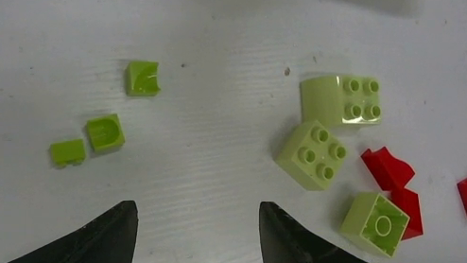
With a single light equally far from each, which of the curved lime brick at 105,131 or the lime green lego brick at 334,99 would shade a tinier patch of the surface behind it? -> the curved lime brick
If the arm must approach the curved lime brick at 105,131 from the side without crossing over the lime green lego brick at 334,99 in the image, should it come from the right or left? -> left
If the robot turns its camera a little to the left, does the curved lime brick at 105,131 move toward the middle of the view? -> yes
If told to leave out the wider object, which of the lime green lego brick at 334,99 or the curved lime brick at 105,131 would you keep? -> the curved lime brick
